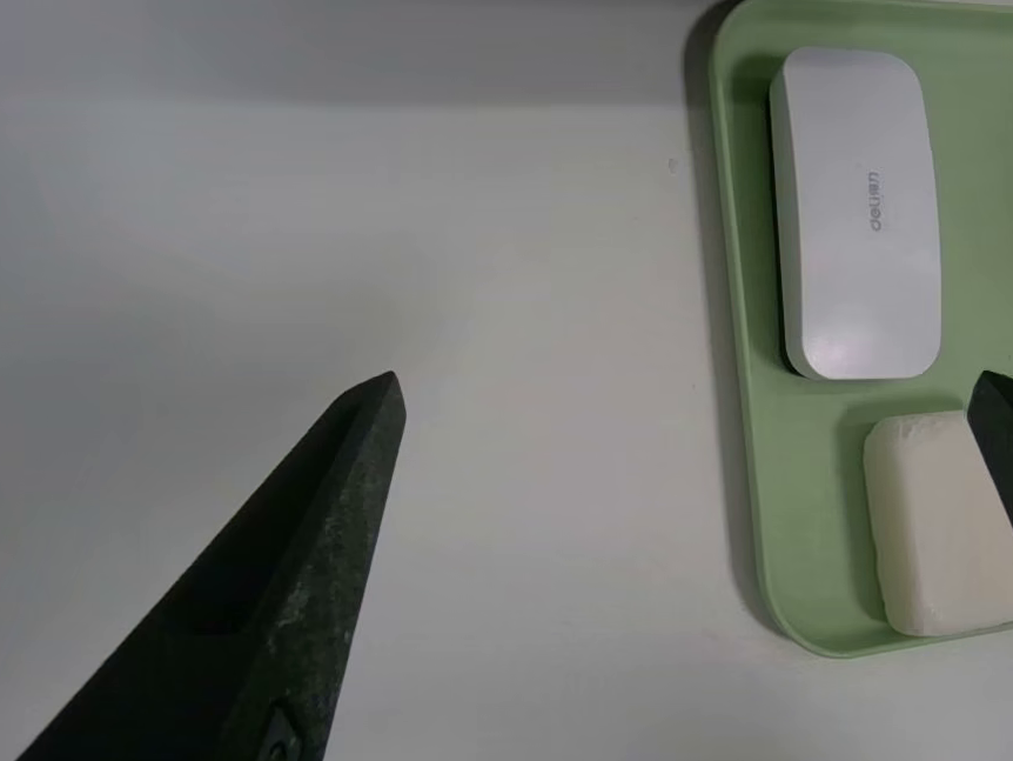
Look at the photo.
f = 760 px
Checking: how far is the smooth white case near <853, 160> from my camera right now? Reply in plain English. The smooth white case near <853, 160> sits 11.3 inches from the camera.
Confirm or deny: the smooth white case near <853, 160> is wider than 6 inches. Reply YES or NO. NO
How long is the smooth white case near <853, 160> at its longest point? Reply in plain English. The true length of the smooth white case near <853, 160>, not its pixel size, is 5.1 inches.
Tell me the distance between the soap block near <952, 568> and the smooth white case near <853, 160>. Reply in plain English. The soap block near <952, 568> and the smooth white case near <853, 160> sit about 6.3 inches from each other.
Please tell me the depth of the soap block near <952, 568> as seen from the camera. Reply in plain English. Along the camera's viewing axis, the soap block near <952, 568> is 11.3 inches out.
